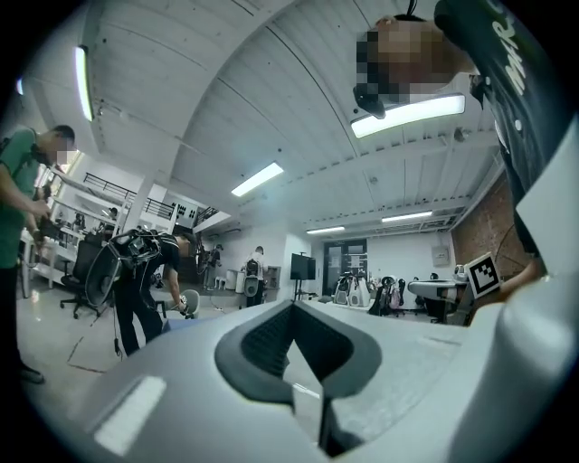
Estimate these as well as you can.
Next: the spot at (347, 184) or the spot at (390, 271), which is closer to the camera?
the spot at (347, 184)
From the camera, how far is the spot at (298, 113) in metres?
about 1.28m
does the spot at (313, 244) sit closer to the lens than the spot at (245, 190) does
no
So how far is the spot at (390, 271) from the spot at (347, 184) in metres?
about 3.39m
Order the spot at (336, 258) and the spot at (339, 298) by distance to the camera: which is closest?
the spot at (339, 298)
